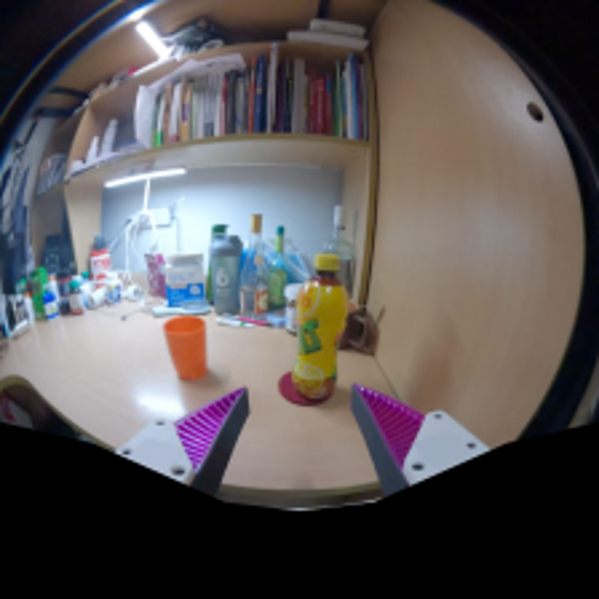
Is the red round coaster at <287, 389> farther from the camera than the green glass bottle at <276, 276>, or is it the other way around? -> The green glass bottle
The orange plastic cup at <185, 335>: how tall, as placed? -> 9.4 centimeters
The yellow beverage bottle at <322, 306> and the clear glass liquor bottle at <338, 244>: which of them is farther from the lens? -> The clear glass liquor bottle
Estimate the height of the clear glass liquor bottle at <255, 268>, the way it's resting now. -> 25.3 centimeters
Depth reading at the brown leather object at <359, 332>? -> 53.1 centimeters
